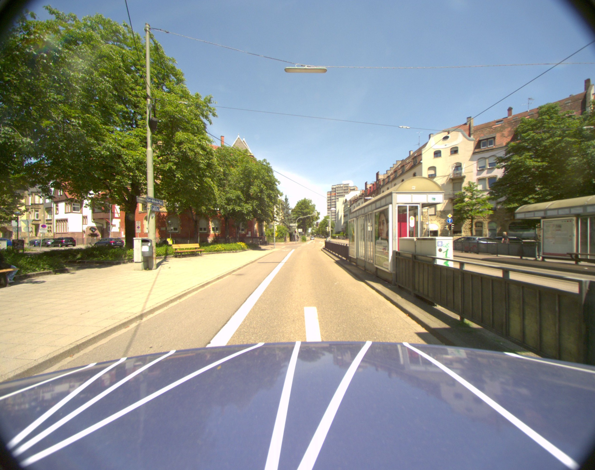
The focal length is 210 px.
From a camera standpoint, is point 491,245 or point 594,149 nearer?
point 491,245

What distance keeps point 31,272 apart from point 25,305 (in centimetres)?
339

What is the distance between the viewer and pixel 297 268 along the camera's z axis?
10.6 metres

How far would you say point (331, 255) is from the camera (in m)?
16.1

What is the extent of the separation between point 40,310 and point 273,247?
2649 centimetres

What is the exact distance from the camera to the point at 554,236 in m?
10.0

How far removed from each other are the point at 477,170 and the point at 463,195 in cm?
577

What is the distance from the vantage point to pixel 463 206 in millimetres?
31674

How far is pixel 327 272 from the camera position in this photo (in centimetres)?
948

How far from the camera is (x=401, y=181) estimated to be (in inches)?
1878

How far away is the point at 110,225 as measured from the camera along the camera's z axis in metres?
34.8

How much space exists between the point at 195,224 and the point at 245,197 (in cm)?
1135

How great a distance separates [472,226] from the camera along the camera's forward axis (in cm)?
3234

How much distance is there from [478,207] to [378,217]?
3912 centimetres

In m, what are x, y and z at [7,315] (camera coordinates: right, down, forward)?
(-5.68, 1.53, 4.08)

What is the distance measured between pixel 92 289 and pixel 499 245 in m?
19.6

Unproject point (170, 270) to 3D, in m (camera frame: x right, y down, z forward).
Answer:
(-5.73, 1.49, 9.36)

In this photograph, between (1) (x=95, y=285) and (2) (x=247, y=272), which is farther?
(2) (x=247, y=272)

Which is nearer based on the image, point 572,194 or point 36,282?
point 36,282

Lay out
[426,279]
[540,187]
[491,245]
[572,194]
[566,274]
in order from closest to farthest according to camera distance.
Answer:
[426,279]
[566,274]
[491,245]
[572,194]
[540,187]

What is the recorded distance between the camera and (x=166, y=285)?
685 cm

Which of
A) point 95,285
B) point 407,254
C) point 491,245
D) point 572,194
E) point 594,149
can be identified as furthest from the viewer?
point 572,194

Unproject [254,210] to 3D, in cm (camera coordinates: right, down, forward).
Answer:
(-487, -302, 2324)
